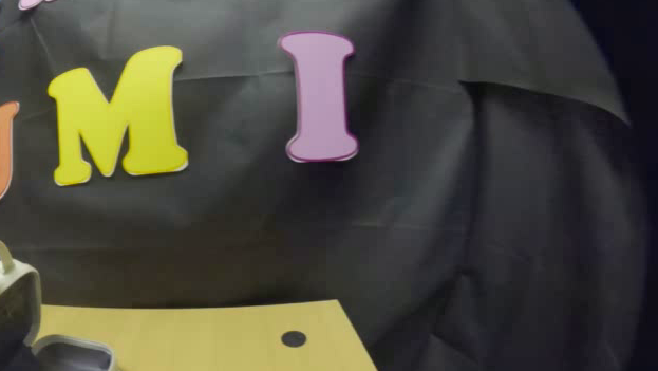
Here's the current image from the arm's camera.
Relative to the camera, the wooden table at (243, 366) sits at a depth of 575 mm.
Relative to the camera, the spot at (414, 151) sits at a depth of 882 mm.
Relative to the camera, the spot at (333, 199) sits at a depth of 824 mm.
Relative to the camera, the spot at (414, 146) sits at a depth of 879 mm.
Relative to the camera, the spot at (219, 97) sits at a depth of 731 mm.
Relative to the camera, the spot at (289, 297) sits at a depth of 825 mm.
